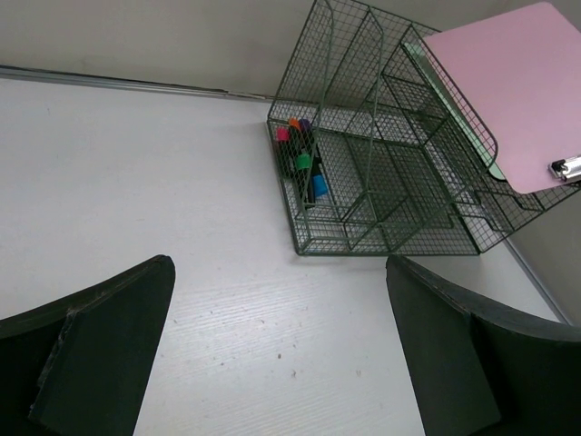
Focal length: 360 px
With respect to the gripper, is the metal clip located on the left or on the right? Right.
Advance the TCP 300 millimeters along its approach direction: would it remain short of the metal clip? No.
